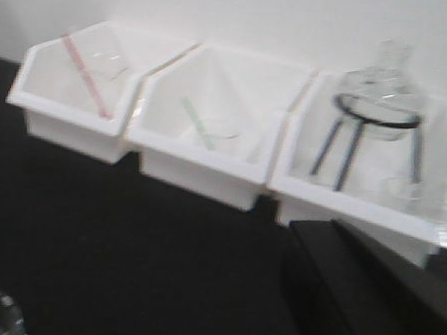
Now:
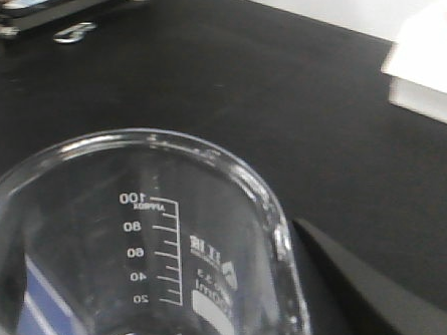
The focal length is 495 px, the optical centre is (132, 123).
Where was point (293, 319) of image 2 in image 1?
out of view
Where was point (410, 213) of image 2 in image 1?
out of view
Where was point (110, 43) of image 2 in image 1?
out of view
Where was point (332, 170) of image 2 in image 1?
out of view
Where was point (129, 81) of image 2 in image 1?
out of view
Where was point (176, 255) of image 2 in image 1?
out of view
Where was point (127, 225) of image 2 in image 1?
out of view
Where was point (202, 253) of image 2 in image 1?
out of view
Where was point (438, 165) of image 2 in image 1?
[42, 196]
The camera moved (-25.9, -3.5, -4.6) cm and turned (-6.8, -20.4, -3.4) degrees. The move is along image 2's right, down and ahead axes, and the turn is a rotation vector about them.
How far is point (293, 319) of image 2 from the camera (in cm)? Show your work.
In image 1: out of view, so can't triangulate
Depth ~ 8.7 cm
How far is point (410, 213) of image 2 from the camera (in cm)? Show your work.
In image 1: out of view, so can't triangulate
Depth ~ 51.6 cm
